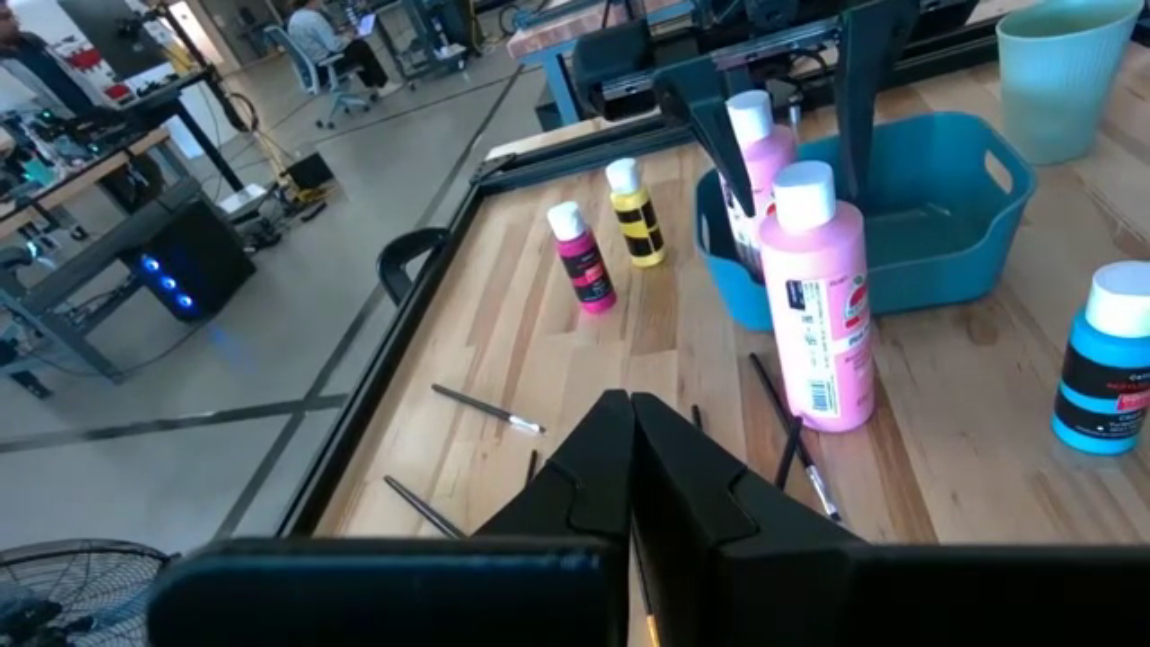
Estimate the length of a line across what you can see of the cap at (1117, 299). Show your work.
Actual span ≈ 3.2 cm
Edges: (1117, 263), (1117, 336)
Apparent span = 336 − 263 = 73 px
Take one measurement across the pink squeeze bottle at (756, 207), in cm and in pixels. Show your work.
Actual span ≈ 12.1 cm
Edges: (754, 275), (762, 90)
Apparent span = √((762 − 754)² + (275 − 90)²) = 185 px
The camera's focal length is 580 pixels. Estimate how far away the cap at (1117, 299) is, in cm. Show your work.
Depth = focal length × actual span ÷ apparent span = 580 × 3.2 ÷ 73 = 25.4 cm
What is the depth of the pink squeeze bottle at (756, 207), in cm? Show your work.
Depth = focal length × actual span ÷ apparent span = 580 × 12.1 ÷ 185 = 37.9 cm
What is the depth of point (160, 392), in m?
2.638
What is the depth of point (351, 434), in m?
0.494
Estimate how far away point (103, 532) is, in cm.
196.2
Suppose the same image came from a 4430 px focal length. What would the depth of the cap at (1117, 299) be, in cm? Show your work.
Depth = focal length × actual span ÷ apparent span = 4430 × 3.2 ÷ 73 = 194.2 cm
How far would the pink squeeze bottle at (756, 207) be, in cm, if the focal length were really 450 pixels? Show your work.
Depth = focal length × actual span ÷ apparent span = 450 × 12.1 ÷ 185 = 29.4 cm
